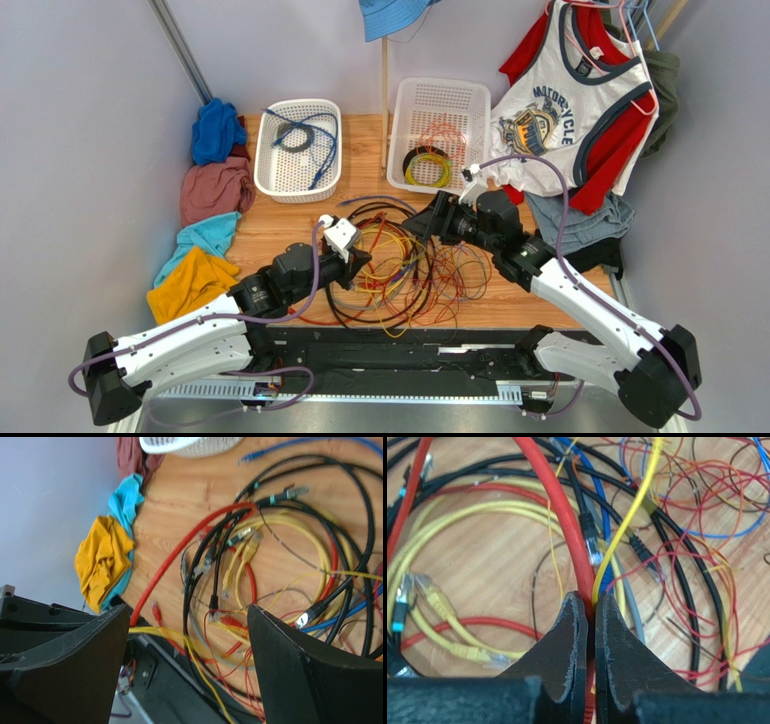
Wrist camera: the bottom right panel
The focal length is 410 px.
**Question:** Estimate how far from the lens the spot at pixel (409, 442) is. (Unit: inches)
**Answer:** 14.7 in.

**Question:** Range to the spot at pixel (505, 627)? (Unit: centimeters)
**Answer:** 32.4 cm.

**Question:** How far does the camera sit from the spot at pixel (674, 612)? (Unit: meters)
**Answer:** 0.339 m.

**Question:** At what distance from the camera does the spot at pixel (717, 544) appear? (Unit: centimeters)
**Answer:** 36.3 cm.

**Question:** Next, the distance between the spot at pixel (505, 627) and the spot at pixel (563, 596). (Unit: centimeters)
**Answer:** 5.2 cm.

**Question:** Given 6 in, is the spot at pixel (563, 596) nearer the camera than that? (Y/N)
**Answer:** N.

